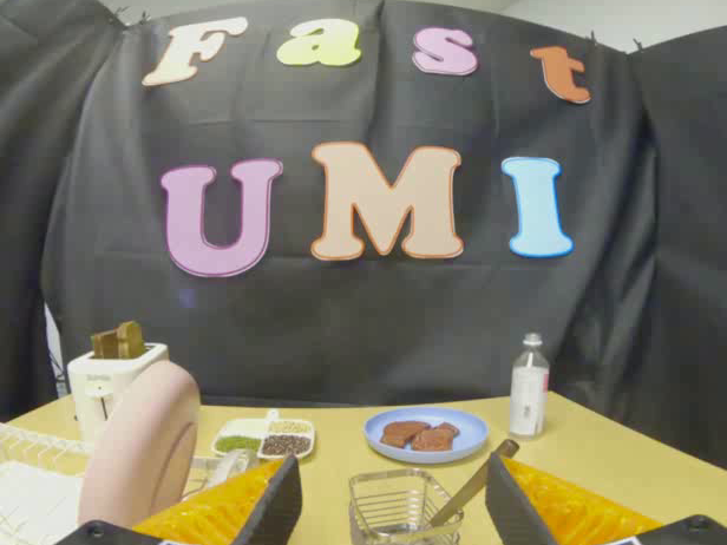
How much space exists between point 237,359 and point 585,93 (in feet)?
4.753

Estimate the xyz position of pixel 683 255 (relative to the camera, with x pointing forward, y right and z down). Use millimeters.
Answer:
(862, 941, -93)

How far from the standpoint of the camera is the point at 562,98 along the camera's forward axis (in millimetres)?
1047

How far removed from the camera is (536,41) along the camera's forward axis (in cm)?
106.7

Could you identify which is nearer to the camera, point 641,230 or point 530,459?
point 530,459

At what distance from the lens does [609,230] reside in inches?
38.33

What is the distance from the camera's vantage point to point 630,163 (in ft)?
3.247

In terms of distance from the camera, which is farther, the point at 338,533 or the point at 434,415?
the point at 434,415

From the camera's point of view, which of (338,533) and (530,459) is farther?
(530,459)

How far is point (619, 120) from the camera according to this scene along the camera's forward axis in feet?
3.296

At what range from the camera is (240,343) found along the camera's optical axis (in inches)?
33.74

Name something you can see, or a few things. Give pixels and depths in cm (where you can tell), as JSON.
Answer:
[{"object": "small clear bottle", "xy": [529, 387]}, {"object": "spoon", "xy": [473, 487], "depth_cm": 22.8}, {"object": "small metal wire basket", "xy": [406, 530]}, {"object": "pink plate", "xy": [142, 442]}, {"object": "white toaster", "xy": [110, 383], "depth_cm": 40.4}]

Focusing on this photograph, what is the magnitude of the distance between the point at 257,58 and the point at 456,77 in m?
0.581

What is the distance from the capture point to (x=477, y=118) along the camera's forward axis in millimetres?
1003

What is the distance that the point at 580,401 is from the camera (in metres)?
0.939

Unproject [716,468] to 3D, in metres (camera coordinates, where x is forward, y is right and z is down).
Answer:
(0.308, 0.514, 0.316)

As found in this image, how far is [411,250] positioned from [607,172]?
706mm

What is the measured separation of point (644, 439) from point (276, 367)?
80.2 cm
